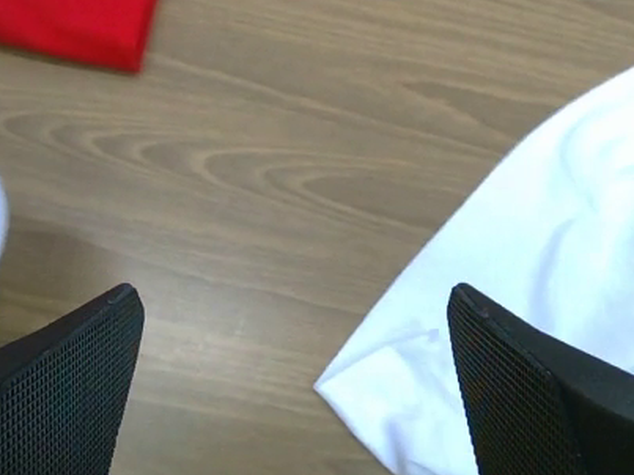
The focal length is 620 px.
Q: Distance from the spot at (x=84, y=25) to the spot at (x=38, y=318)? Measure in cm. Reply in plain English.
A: The spot at (x=38, y=318) and the spot at (x=84, y=25) are 15.9cm apart.
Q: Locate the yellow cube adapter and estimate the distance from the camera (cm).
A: I'd need a view that shows the yellow cube adapter, and this one doesn't.
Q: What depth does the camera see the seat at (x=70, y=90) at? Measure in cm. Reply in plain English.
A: No seat in view, so I can't say.
